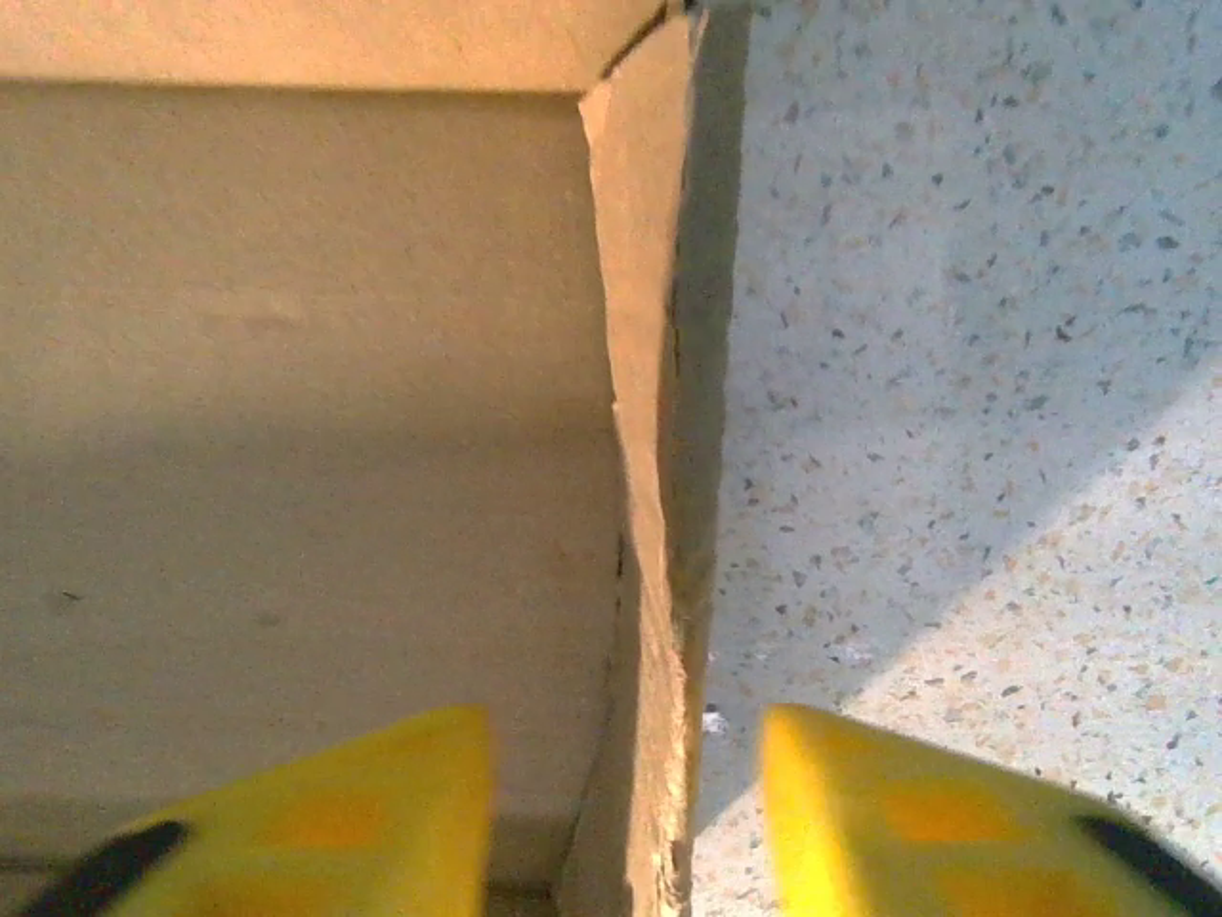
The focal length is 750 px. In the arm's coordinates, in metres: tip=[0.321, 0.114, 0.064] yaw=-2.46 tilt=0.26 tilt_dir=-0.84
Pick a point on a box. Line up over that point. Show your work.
Box: at (367, 272)
Spot straight below the gripper: (626, 611)
Gap right in the picture ≈ -0.045 m
Gap up in the picture ≈ 0.061 m
Picture right, in the arm's axes = (cos(yaw), sin(yaw)) = (cos(-2.46), sin(-2.46)) = (-0.777, -0.630)
Picture up, in the arm's axes = (-sin(yaw), cos(yaw)) = (0.630, -0.777)
Move = gap right × picture right + gap up × picture up = -0.045 × (-0.777, -0.630) + 0.061 × (0.630, -0.777) = (0.073, -0.019) m
Target = tip + move = (0.321, 0.114) + (0.073, -0.019) = (0.394, 0.095) m
Distance to move = √(0.073² + (-0.019)²) = 0.075 m
Already lined up (within 0.02 m)? 0.075 ≥ 0.02, so no
